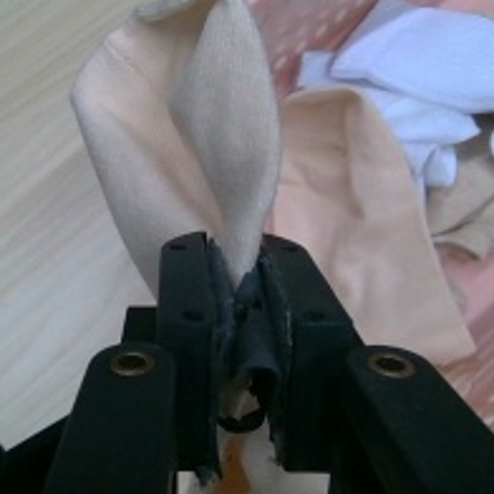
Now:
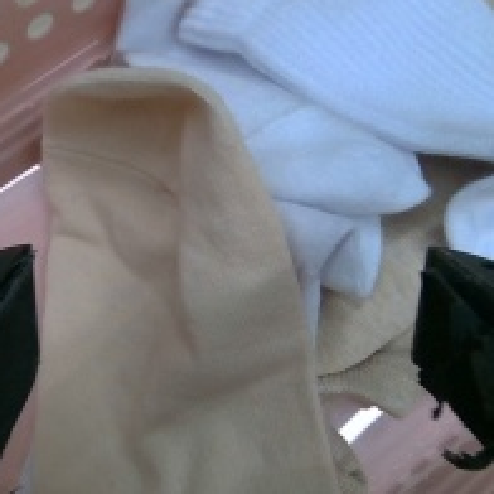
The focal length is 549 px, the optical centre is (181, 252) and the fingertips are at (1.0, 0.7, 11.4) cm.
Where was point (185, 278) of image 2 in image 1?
[354, 181]
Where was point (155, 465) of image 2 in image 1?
[345, 284]
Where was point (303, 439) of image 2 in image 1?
[424, 260]
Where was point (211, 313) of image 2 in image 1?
[369, 196]
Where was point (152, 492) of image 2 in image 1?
[345, 297]
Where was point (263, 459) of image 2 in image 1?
[403, 274]
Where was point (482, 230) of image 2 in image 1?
out of view
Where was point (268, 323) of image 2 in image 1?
[398, 198]
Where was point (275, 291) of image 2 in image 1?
[401, 179]
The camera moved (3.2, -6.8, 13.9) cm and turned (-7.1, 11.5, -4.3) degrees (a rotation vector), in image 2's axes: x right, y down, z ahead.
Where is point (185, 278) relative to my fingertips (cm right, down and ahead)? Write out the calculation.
Same point in image 1: (354, 181)
Lens distortion: small
Without the rotation = (354, 181) rotated by (7.1, -11.5, 4.3) degrees = (248, 124)
Shift in y = 124 - 278 = -154 px
Pixels from centre = 124 - 252 = -128 px
Depth = (focal length * move down - pixels from centre * move ahead) / shift = (549 * (-6.8) - (-128) * 13.9) / (-154) = (-3733.2 - (-1779.2)) / (-154) = -1954 / (-154) = 12.7 cm
Right of the camera = (x - centre x) * depth / focal length = (185 - 181) * 12.7 / 549 = 0.1 cm
Down from the camera = (y - centre y) * depth / focal length = (278 - 252) * 12.7 / 549 = 0.6 cm
From the fingertips = (right, down, depth) - fingertips = (0.1, 0.6, 12.7) - (1.0, 0.7, 11.4) = (-0.9, -0.1, 1.3) cm
Between the fingers? maybe
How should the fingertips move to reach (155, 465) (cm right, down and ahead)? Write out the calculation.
Same point in image 1: (345, 284)
Lens distortion: small
Without the rotation = (345, 284) rotated by (7.1, -11.5, 4.3) degrees = (230, 224)
Shift in y = 224 - 465 = -241 px
Pixels from centre = 224 - 252 = -28 px
Depth = (focal length * move down - pixels from centre * move ahead) / shift = (549 * (-6.8) - (-28) * 13.9) / (-241) = (-3733.2 - (-389.2)) / (-241) = -3344 / (-241) = 13.9 cm
Right of the camera = (x - centre x) * depth / focal length = (155 - 181) * 13.9 / 549 = -0.7 cm
Down from the camera = (y - centre y) * depth / focal length = (465 - 252) * 13.9 / 549 = 5.4 cm
From the fingertips = (right, down, depth) - fingertips = (-0.7, 5.4, 13.9) - (1.0, 0.7, 11.4) = (-1.7, 4.7, 2.5) cm
Between the fingers? no
